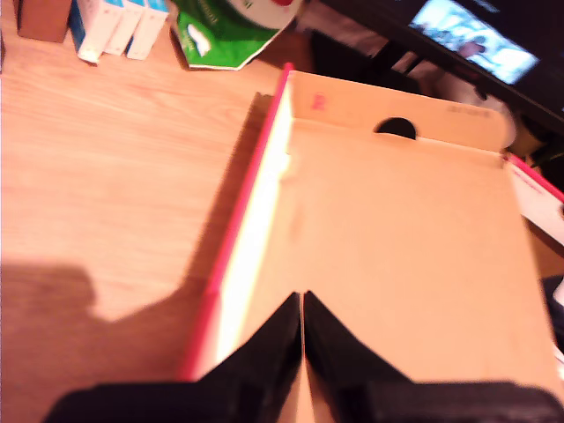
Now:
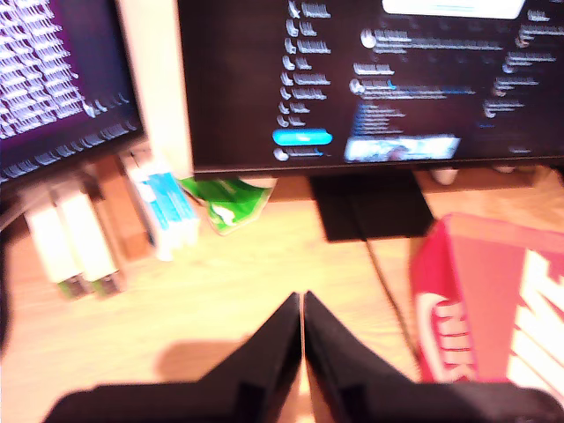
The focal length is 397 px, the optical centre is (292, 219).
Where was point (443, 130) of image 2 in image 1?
[530, 40]
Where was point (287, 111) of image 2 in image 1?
out of view
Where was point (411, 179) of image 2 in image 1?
hidden
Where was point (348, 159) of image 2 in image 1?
[414, 21]
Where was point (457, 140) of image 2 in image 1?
[533, 62]
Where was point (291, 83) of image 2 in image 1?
out of view
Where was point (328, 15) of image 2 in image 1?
out of view
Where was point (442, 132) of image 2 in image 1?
[528, 41]
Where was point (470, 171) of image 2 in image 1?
hidden
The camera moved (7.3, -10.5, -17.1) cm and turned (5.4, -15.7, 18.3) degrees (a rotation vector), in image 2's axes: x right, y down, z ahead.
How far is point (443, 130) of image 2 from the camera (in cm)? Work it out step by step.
Same point in image 1: (530, 40)
Lens distortion: small
Corrected for the turn = (530, 40) rotated by (-5.4, 15.7, -18.3) degrees = (609, -42)
Parallax in y = -42 - 130 = -172 px
Pixels from centre = -42 - 219 = -261 px
Depth = (focal length · move down - pixels from centre · move ahead) / parallax = (397 · (-10.5) - (-261) · (-17.1)) / (-172) = (-4168.5 - 4463.1) / (-172) = -8631.6 / (-172) = 50.2 cm
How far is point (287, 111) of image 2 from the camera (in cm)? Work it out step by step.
Same point in image 1: out of view, so can't triangulate
Estimated depth ≈ 43.5 cm
